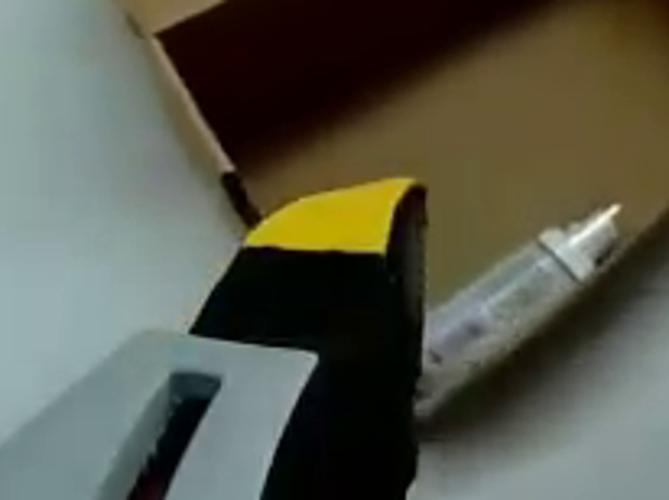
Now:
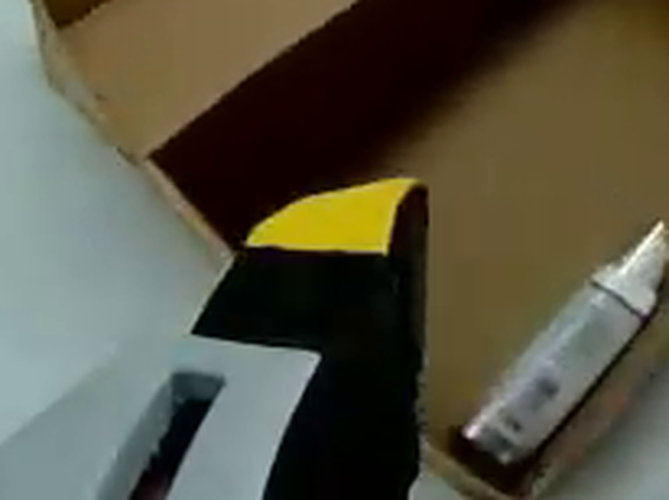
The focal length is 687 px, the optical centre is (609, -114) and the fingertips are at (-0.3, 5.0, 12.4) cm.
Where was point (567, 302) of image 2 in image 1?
[509, 255]
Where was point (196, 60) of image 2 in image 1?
out of view
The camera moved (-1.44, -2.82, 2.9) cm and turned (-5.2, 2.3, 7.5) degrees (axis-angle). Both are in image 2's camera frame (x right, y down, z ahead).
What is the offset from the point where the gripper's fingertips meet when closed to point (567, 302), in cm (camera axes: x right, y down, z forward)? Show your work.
Same point in image 1: (509, 255)
Lens distortion: too large to triangulate
Depth by eye ≈ 24.2 cm
Right of the camera ≈ -1.7 cm
Down from the camera ≈ 16.9 cm
Offset = (right, down, depth) − fingertips = (-1.7, 16.9, 24.2) − (-0.3, 5.0, 12.4) = (-1.4, 11.9, 11.8) cm
If I closed now, would that point be between the fingertips? no
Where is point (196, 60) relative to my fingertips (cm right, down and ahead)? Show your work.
Same point in image 1: out of view, so can't triangulate
Depth by eye ≈ 21.1 cm
Right of the camera ≈ -15.0 cm
Down from the camera ≈ 6.3 cm
Offset = (right, down, depth) − fingertips = (-15.0, 6.3, 21.1) − (-0.3, 5.0, 12.4) = (-14.7, 1.3, 8.7) cm
If I closed now, would that point be between the fingertips? no
